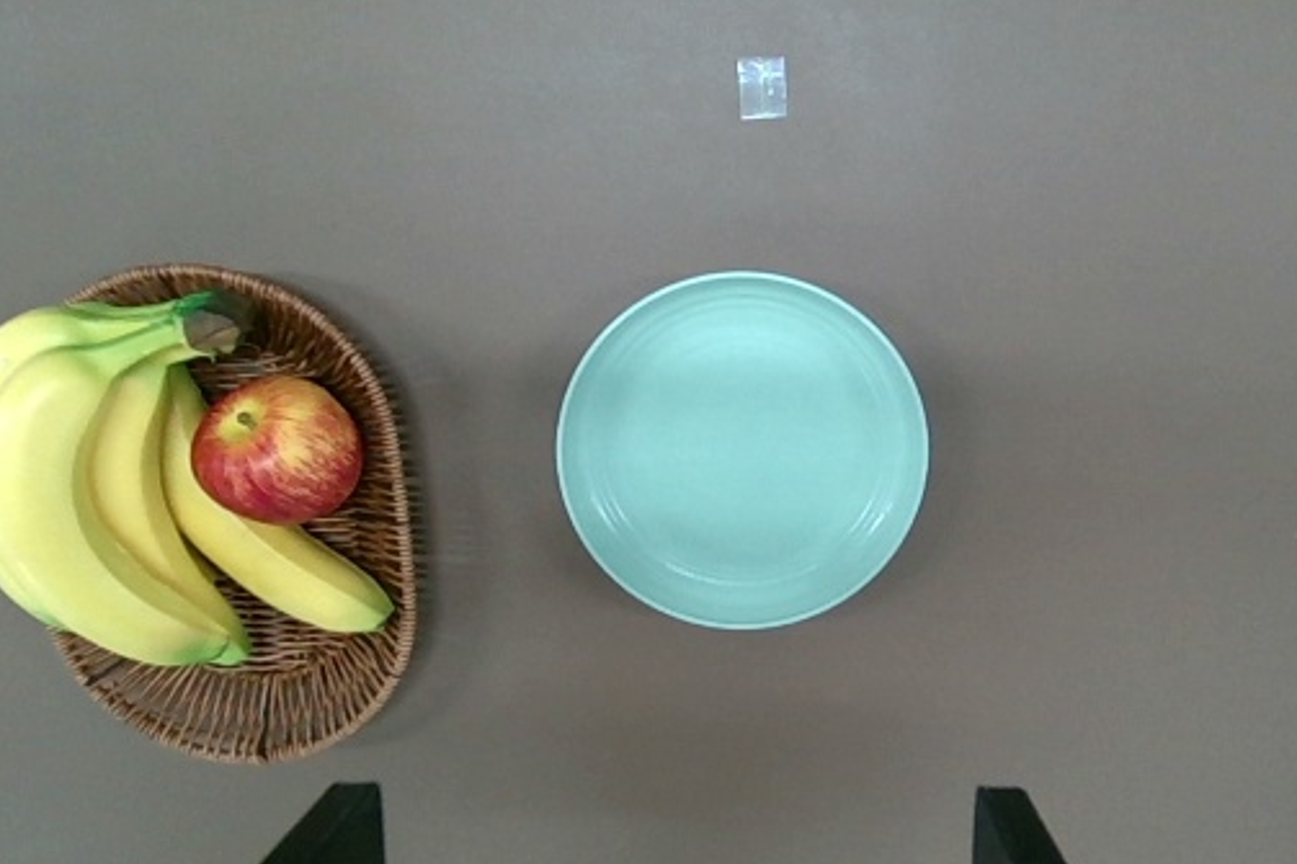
Input: In a per-half count of items, which half's total, right or left, does the red apple add to?
Output: left
Input: If each were laid down on its own shelf, which would need the shorter shelf, the mint-green plate at pixel <741, 444> or the red apple?
Output: the red apple
Input: The left gripper takes the mint-green plate at pixel <741, 444> and the right gripper takes the red apple, both held across their width. Which gripper is opened further, right arm or left arm?
Output: left arm
